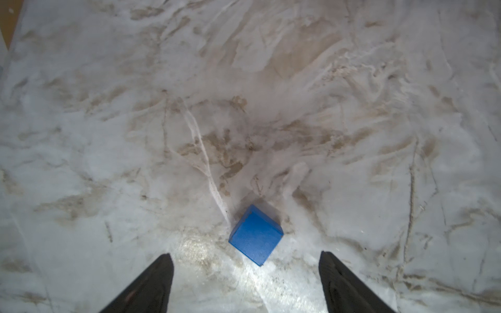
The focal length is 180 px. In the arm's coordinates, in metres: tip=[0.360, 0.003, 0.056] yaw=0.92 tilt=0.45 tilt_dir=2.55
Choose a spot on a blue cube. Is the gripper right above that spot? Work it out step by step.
Blue cube: pixel (256, 235)
Where the gripper would land: (247, 238)
Gap right in the image ≈ 0.006 m
Gap up in the image ≈ 0.002 m
Image right, in the arm's axes = (cos(yaw), sin(yaw)) = (cos(0.92), sin(0.92)) = (0.606, 0.796)
Image up, in the arm's axes = (-sin(yaw), cos(yaw)) = (-0.796, 0.606)
Move = gap right · image right + gap up · image up = 0.006 · (0.606, 0.796) + 0.002 · (-0.796, 0.606) = (0.002, 0.006) m
Target = tip + move = (0.360, 0.003) + (0.002, 0.006) = (0.362, 0.009) m
Length of the move = √(0.002² + 0.006²) = 0.006 m
Lined up (within 0.02 m)? 0.006 < 0.02, so yes
